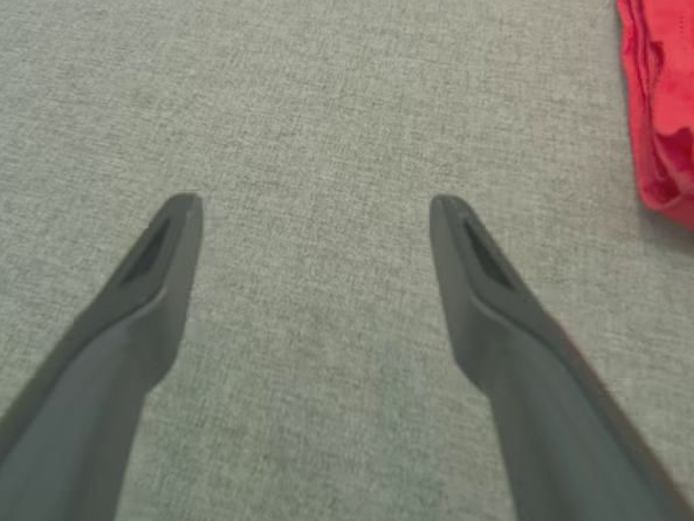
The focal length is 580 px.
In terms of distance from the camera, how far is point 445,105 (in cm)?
16.9

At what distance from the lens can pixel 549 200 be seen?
0.508 ft

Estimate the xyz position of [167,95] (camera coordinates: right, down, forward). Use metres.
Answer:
(-0.054, -0.050, 0.165)

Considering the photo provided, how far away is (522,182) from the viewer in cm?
15.7

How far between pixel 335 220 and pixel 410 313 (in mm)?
30

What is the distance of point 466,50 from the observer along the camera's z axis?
0.598 feet

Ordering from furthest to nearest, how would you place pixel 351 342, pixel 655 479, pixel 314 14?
pixel 314 14
pixel 351 342
pixel 655 479

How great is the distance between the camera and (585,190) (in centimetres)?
15.7

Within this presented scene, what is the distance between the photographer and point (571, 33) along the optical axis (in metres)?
0.190

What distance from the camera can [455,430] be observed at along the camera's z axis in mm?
128

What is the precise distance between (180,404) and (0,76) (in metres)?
0.122

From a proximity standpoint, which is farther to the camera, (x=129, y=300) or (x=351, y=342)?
(x=351, y=342)

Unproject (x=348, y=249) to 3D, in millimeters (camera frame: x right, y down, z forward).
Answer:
(1, -3, 145)

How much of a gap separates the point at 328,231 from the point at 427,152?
0.038 metres

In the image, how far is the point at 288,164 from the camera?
15.6cm

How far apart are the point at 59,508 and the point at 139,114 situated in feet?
0.407

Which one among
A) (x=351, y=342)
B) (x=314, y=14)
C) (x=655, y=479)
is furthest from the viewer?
(x=314, y=14)

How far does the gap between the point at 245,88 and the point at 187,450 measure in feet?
0.337

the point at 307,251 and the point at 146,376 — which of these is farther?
the point at 307,251

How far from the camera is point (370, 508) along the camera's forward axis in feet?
0.396

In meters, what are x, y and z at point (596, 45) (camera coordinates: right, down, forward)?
(0.083, -0.071, 0.188)

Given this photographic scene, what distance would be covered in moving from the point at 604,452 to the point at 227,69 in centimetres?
14.6
